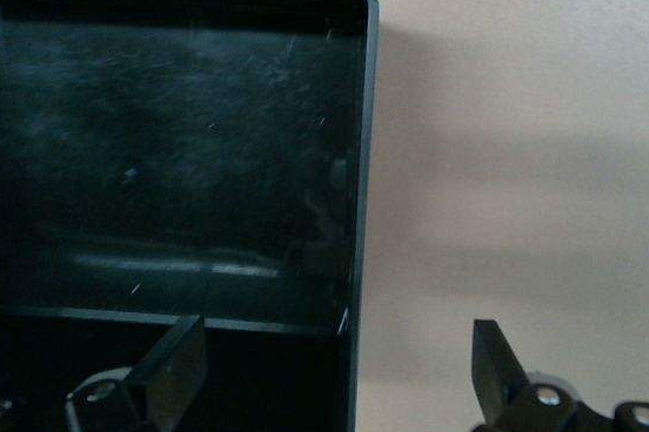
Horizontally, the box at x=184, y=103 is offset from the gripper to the left.
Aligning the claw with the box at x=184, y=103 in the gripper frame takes 10.5 cm left and 8.3 cm up.
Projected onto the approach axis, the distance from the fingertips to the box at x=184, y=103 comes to 12.7 cm.
